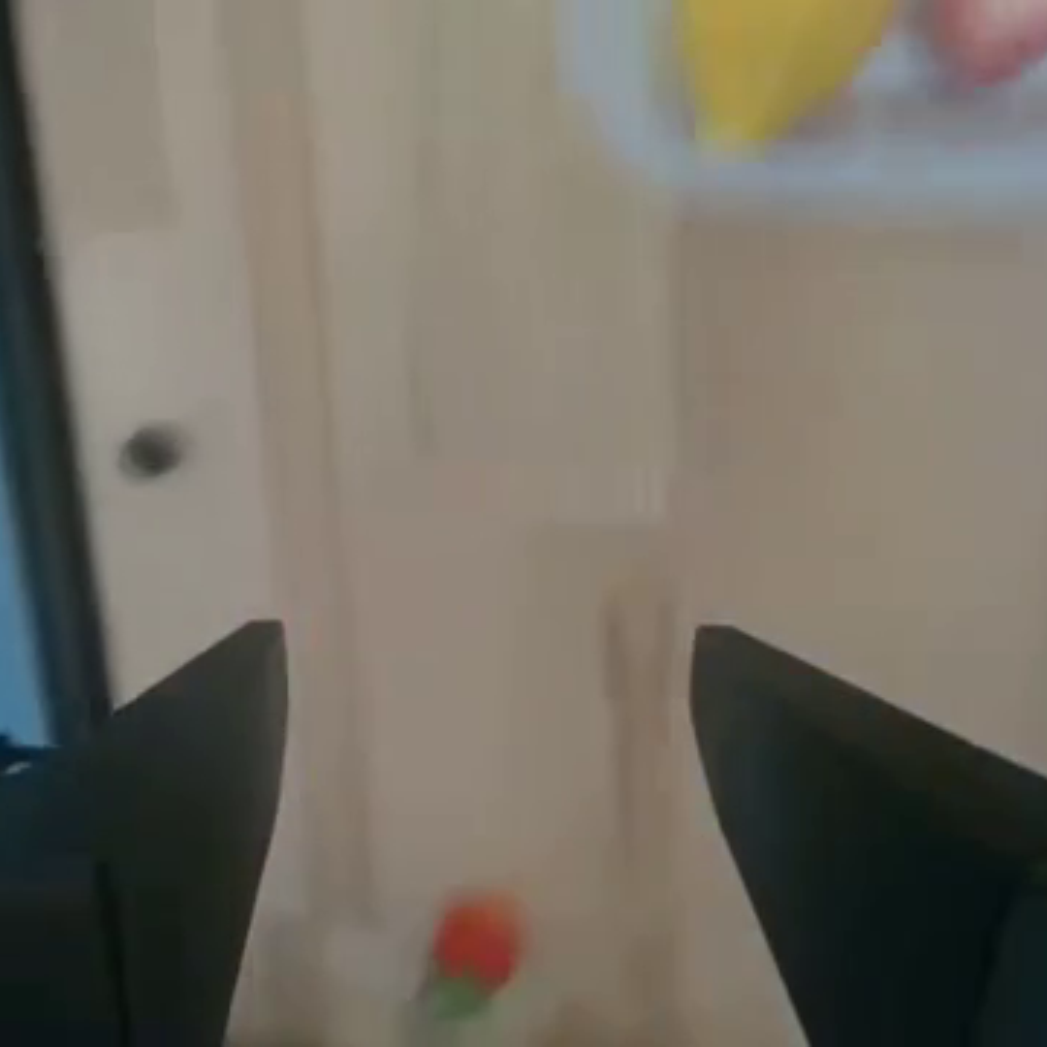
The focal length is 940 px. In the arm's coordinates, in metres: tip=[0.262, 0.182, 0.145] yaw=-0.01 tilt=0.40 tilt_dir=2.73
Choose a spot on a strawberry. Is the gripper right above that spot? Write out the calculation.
Strawberry: pixel (475, 937)
Spot straight below the gripper: (657, 485)
Offset right in the picture ≈ -0.043 m
Offset up in the picture ≈ -0.136 m
Picture right, in the arm's axes = (cos(yaw), sin(yaw)) = (cos(-0.01), sin(-0.01)) = (1.000, -0.010)
Picture up, in the arm's axes = (-sin(yaw), cos(yaw)) = (0.010, 1.000)
Move = offset right × picture right + offset up × picture up = -0.043 × (1.000, -0.010) + (-0.136) × (0.010, 1.000) = (-0.044, -0.136) m
Goal = tip + move = (0.262, 0.182) + (-0.044, -0.136) = (0.218, 0.046) m
Length of the move = √((-0.044)² + (-0.136)²) = 0.143 m
Lined up (within 0.02 m)? 0.143 ≥ 0.02, so no
